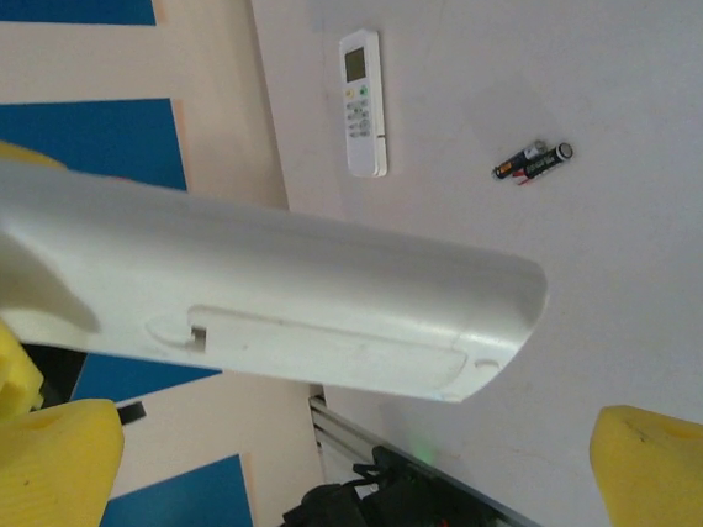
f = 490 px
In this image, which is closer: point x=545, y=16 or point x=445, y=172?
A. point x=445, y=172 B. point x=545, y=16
B. point x=545, y=16

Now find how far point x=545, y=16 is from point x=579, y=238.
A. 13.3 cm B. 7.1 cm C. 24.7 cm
A. 13.3 cm

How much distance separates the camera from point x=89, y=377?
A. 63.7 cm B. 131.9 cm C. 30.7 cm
A. 63.7 cm

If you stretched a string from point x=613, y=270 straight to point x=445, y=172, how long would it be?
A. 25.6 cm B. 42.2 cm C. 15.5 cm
C. 15.5 cm

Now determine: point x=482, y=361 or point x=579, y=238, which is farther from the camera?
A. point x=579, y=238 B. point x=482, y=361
A. point x=579, y=238

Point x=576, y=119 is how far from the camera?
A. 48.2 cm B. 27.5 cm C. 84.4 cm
B. 27.5 cm

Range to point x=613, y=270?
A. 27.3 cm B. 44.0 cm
A. 27.3 cm

